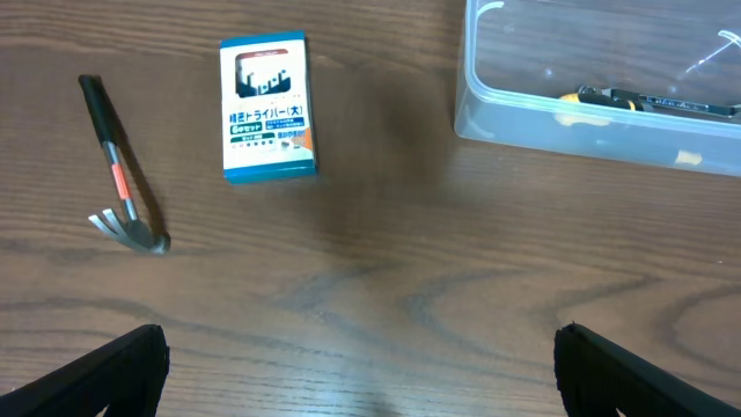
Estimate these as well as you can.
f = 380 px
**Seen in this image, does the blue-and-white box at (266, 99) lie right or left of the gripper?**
Left.

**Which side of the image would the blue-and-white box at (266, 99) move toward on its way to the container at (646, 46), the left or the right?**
Right.

